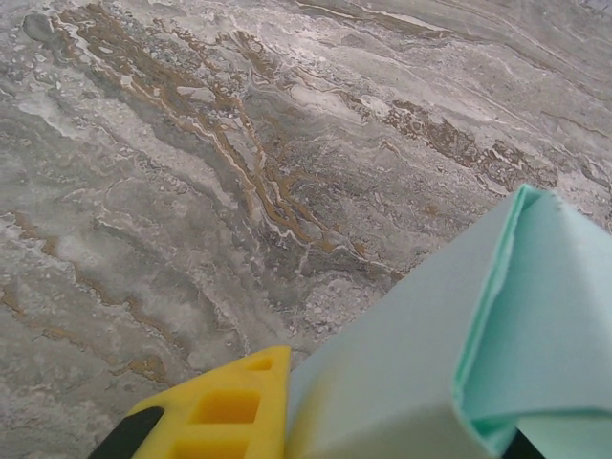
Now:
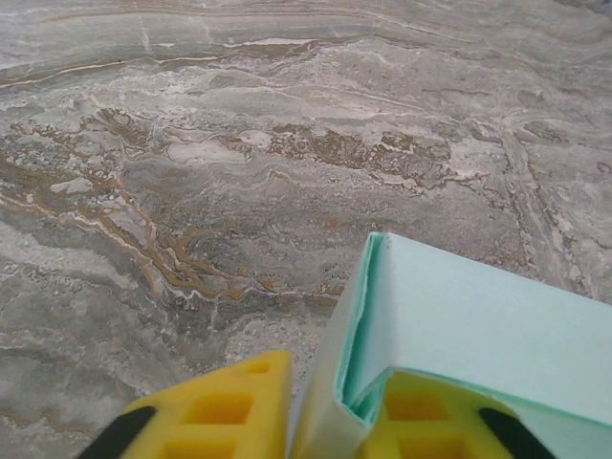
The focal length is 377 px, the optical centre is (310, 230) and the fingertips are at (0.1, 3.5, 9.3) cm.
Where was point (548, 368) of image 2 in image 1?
out of view
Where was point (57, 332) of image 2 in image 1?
[155, 226]
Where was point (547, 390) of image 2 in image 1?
out of view
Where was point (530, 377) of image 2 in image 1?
out of view
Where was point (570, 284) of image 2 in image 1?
out of view
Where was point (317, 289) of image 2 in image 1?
[406, 269]
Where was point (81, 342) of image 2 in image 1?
[175, 243]
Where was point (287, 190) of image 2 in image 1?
[395, 165]
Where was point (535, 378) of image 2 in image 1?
out of view
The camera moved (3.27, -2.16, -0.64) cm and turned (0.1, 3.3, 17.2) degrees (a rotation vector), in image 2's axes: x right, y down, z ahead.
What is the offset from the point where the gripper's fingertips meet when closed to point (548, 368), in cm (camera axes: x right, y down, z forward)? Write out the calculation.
Same point in image 1: out of view, so can't triangulate
Estimated depth ~ 7.8 cm
Right of the camera = (x - centre x) * depth / focal length = (548 - 310) * 7.8 / 377 = 4.9 cm
Down from the camera = (y - centre y) * depth / focal length = (368 - 230) * 7.8 / 377 = 2.9 cm
Offset = (right, down, depth) - fingertips = (4.9, 2.9, 7.8) - (0.1, 3.5, 9.3) = (4.8, -0.6, -1.5) cm
Between the fingers? maybe
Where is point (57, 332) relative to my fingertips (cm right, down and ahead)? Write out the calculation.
Same point in image 1: (155, 226)
Lens distortion: small
Without the rotation = (155, 226) rotated by (-0.1, -3.3, -17.2) degrees = (135, 277)
Disparity in x = 135 - 57 = 78 px
Pixels from centre = 135 - 310 = -175 px
Depth = (focal length * move right - pixels from centre * move ahead) / disparity = (377 * 3.27 - (-175) * (-0.64)) / 78 = (1232.79 - 112) / 78 = 1120.79 / 78 = 14.4 cm
Right of the camera ~ -9.8 cm
Down from the camera ~ 4.0 cm
Offset = (right, down, depth) - fingertips = (-9.8, 4.0, 14.4) - (0.1, 3.5, 9.3) = (-9.9, 0.5, 5.1) cm
Between the fingers? no
